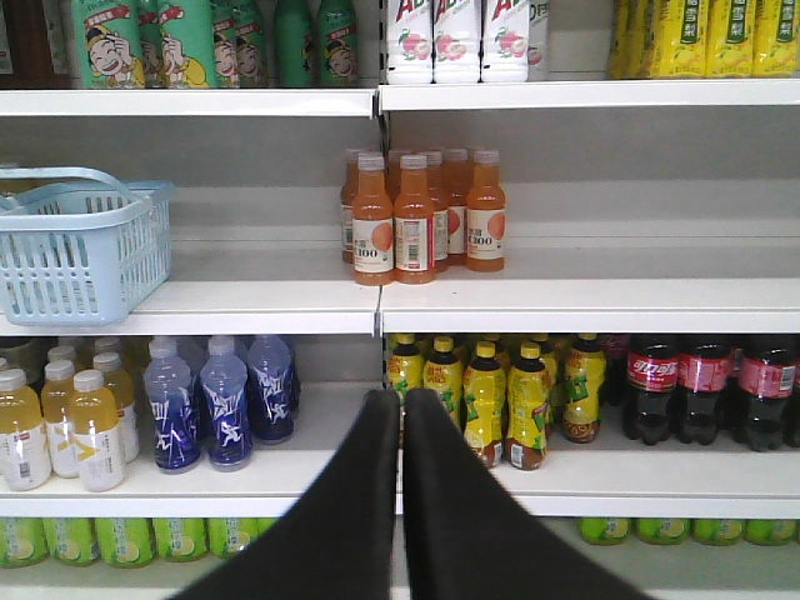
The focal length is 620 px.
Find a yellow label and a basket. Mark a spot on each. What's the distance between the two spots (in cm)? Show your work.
Yellow label: at (729, 31), depth ≈ 81.5 cm
Basket: at (84, 244), depth ≈ 76.4 cm
Offset in the image plane ≈ 86.4 cm
Depth offset = 81.5 - 76.4 = 5.1 cm
Straight-line distance = √(offset in the image plane² + depth offset²) = √(86.4² + 5.1²) = 86.6 cm
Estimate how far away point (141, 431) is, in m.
1.084
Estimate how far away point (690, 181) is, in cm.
112.8
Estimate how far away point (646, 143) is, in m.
1.111
